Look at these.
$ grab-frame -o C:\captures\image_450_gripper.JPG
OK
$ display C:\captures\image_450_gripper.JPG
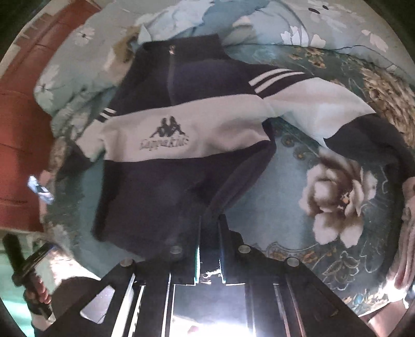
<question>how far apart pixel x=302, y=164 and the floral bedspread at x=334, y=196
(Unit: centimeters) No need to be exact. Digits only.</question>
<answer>7</answer>
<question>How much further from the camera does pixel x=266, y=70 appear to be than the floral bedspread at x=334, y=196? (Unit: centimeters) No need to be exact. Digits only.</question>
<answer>3</answer>
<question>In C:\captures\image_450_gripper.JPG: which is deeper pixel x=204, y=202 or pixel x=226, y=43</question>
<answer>pixel x=226, y=43</answer>
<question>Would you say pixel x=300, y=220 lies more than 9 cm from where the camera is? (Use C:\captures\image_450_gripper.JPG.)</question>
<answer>Yes.</answer>
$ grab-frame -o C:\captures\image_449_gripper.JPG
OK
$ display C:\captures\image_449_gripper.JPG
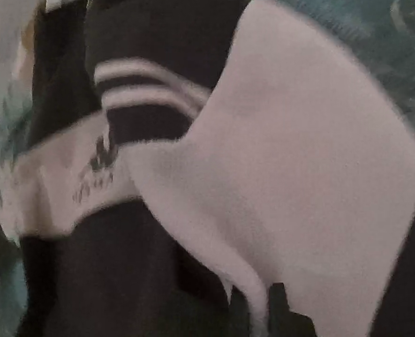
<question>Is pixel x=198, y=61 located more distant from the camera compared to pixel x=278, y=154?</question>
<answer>Yes.</answer>
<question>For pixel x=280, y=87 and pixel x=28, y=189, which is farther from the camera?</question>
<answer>pixel x=28, y=189</answer>
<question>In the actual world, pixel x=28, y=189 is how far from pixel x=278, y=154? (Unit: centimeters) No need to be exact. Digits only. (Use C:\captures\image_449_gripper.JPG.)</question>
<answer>31</answer>
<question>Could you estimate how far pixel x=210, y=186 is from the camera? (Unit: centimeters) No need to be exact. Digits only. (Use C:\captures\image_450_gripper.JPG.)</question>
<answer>23</answer>
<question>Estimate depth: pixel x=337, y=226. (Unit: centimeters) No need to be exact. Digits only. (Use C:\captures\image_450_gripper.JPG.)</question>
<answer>17</answer>
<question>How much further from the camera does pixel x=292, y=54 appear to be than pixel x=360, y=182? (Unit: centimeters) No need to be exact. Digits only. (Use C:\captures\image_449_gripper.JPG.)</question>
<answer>3</answer>
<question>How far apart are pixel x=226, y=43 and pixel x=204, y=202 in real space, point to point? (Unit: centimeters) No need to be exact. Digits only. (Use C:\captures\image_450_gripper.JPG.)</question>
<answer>36</answer>
